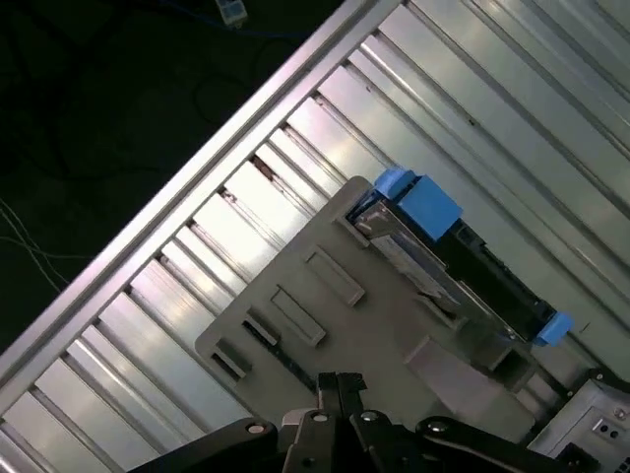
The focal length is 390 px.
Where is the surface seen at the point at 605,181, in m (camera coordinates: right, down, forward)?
(0.264, -0.053, 0.348)

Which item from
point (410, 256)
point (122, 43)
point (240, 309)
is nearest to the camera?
point (410, 256)

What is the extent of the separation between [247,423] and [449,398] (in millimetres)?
159

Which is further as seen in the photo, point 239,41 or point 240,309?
point 239,41

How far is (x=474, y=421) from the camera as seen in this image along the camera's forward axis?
0.650 ft

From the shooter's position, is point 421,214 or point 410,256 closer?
point 421,214

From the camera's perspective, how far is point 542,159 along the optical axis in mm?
349

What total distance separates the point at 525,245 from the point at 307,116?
0.23 metres

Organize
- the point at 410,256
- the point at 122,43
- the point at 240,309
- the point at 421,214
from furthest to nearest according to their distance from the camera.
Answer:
the point at 122,43 > the point at 240,309 > the point at 410,256 > the point at 421,214

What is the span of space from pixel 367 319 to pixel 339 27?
26.0cm

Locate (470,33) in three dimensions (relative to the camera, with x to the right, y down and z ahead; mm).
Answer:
(143, -189, 351)

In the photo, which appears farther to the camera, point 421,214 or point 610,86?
point 610,86

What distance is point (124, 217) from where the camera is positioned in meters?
1.17

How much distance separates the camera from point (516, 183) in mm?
349

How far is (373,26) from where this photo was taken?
0.35m

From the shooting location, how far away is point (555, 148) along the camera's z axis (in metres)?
0.35

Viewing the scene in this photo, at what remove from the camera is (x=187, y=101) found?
1.17 metres

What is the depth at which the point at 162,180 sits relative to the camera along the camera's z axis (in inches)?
46.03

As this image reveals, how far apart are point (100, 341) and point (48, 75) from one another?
1170 millimetres

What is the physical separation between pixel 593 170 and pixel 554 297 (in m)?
0.12

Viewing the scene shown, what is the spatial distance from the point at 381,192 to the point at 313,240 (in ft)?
0.49

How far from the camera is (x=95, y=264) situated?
34.1cm

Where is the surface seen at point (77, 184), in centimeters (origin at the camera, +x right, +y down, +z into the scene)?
(-70.7, -16.8, 116.4)
